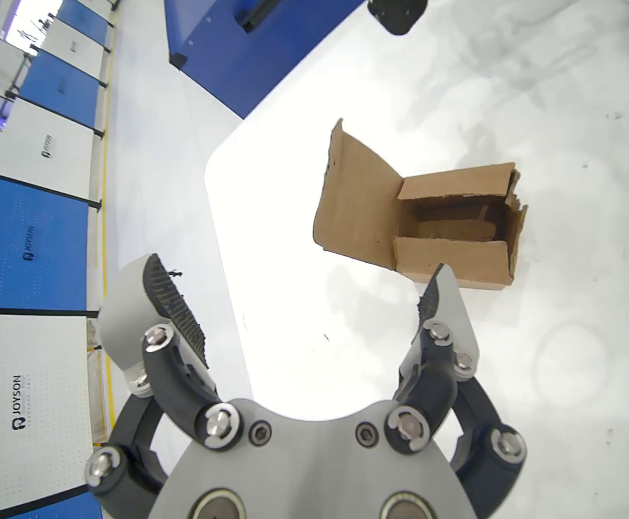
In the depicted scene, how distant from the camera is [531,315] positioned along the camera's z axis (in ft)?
0.696

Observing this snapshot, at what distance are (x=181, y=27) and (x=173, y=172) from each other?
193.9 centimetres

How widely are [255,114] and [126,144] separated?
339.5cm

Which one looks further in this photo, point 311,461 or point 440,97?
point 440,97

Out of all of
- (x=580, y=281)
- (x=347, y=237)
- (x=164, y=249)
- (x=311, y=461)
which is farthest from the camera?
(x=164, y=249)

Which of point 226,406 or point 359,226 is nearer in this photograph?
point 226,406

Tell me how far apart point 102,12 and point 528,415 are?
8.023 m

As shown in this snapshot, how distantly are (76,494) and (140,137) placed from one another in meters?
3.259

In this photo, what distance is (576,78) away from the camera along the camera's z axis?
21.6cm

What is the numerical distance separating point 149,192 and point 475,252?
2.763m

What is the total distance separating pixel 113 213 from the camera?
2.693 meters

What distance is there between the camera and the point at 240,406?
0.200 ft

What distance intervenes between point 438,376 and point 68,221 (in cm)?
369.7

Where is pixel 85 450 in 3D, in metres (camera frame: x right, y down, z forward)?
(-1.805, 1.510, 1.788)

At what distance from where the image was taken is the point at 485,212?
0.773 ft

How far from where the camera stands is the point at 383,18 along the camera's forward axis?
0.502 feet

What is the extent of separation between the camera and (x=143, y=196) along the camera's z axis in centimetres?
236.2

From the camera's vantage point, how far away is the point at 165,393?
0.063 m

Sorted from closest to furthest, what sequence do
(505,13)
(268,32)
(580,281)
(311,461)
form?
1. (311,461)
2. (580,281)
3. (505,13)
4. (268,32)

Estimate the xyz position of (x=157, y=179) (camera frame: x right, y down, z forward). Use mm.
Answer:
(-1450, -739, 2262)

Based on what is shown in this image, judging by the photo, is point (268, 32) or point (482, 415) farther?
point (268, 32)

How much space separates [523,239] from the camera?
0.736 feet

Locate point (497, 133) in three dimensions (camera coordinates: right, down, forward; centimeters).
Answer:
(18.7, -12.9, 24.9)
